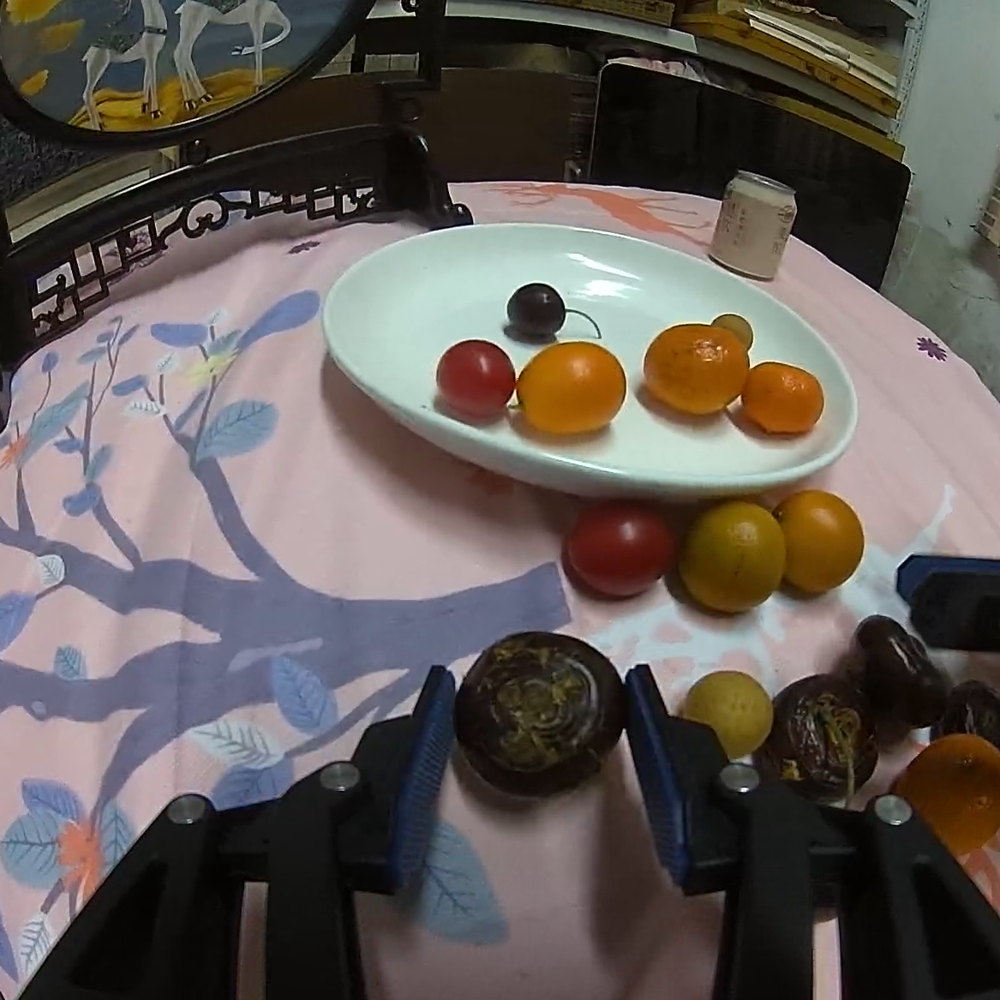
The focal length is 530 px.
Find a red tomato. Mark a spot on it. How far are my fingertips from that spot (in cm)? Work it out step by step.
Where the fingertips would meet: at (536, 681), depth ≈ 13.1 cm
Red tomato: at (619, 549), depth ≈ 15.4 cm
Forward = object depth − fingertip depth = 15.4 − 13.1 = 2.3 cm
Right of the fingertips ≈ 2.5 cm
Down from the fingertips ≈ -3.3 cm
Distance = √(forward² + right² + down²) = √(2.3² + 2.5² + (-3.3)²) = 4.7 cm
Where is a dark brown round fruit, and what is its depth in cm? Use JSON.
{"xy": [538, 725], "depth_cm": 10.8}
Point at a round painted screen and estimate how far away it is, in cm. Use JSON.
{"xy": [195, 215], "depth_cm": 26.9}
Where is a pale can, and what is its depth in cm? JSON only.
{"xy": [752, 225], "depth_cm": 35.3}
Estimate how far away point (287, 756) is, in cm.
12.1
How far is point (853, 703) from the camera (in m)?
0.13
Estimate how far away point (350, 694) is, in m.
0.14
